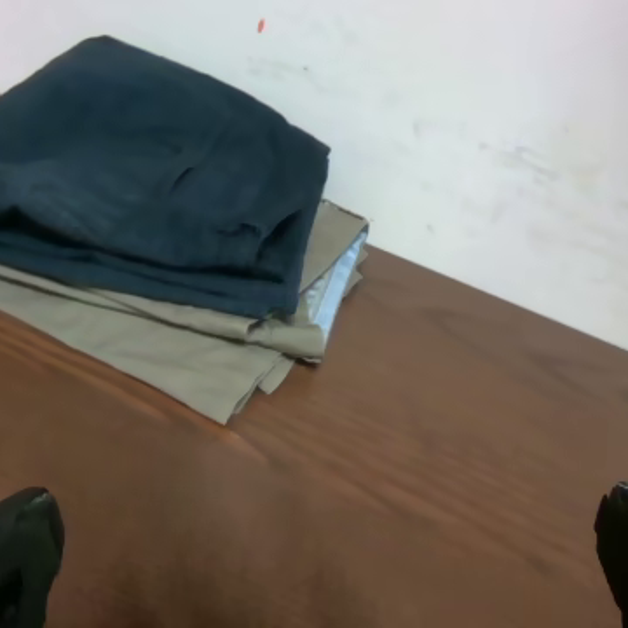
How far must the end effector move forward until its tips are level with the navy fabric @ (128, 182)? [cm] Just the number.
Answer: 33.9
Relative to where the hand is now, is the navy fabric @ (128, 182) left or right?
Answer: left
